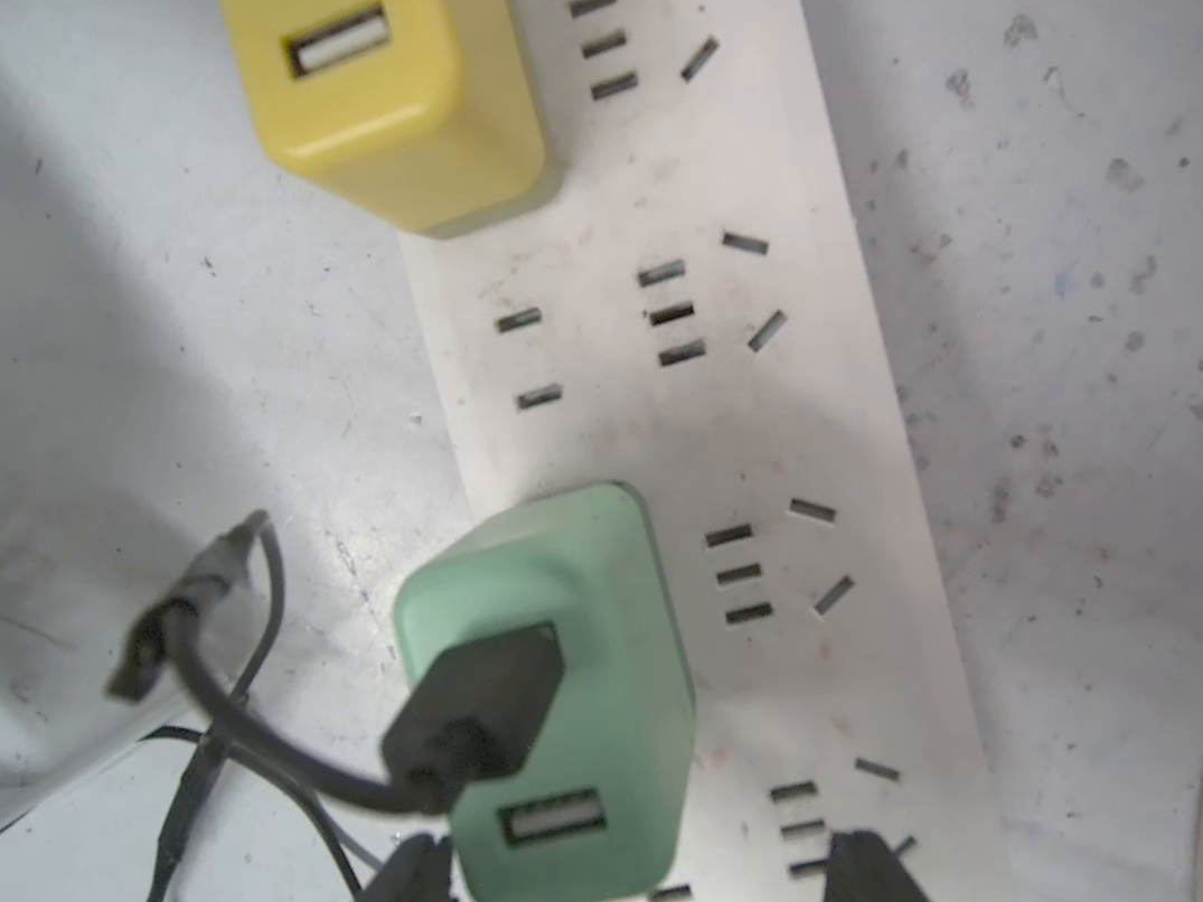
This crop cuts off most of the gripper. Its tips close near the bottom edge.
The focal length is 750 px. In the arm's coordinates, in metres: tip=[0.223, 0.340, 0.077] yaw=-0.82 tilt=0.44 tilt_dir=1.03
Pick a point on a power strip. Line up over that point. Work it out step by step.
Power strip: at (689, 422)
Spot straight below the gripper: (657, 872)
Gap right in the image ~ 0.000 m
Gap up in the image ~ 0.052 m
Image right, in the arm's axes = (cos(yaw), sin(yaw)) = (cos(-0.82), sin(-0.82)) = (0.682, -0.731)
Image up, in the arm's axes = (-sin(yaw), cos(yaw)) = (0.731, 0.682)
Move = gap right * image right + gap up * image up = 0.000 * (0.682, -0.731) + 0.052 * (0.731, 0.682) = (0.038, 0.035) m
Target = tip + move = (0.223, 0.340) + (0.038, 0.035) = (0.261, 0.375) m
Length of the move = sqrt(0.038**2 + 0.035**2) = 0.052 m
Lined up to begin with (within 0.02 m)? 0.052 >= 0.02, so no
